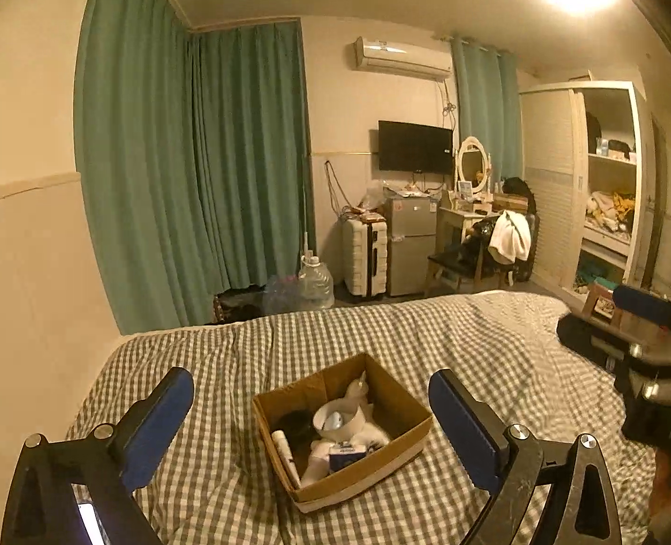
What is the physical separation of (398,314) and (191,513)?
23.69 inches

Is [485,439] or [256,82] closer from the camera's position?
[485,439]

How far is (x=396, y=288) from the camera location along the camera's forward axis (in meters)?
2.247

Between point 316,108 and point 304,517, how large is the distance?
2400 mm

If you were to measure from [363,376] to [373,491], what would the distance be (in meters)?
0.203

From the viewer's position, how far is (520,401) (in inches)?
15.78

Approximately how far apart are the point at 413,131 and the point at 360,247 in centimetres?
112.5

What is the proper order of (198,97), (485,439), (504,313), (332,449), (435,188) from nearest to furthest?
(485,439) < (332,449) < (504,313) < (198,97) < (435,188)

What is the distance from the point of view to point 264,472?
34.8 centimetres

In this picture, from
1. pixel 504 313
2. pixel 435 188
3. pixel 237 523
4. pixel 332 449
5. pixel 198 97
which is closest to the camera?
pixel 237 523

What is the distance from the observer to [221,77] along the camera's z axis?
165.4 cm

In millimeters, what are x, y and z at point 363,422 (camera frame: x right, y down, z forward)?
(46, 227, 395)

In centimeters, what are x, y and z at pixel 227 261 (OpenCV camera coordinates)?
(-85.0, -9.0, 216.6)

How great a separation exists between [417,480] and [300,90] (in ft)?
7.527

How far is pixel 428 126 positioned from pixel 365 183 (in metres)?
0.776

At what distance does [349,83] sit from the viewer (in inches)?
78.67

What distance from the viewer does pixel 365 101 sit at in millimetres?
2068

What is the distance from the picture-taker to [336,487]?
27.8 cm

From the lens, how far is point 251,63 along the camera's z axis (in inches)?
65.85

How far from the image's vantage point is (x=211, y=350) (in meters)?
0.596

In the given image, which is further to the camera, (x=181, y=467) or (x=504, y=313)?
(x=504, y=313)

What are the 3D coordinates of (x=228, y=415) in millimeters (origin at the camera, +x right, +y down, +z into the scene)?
(-182, 246, 429)

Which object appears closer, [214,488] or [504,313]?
[214,488]
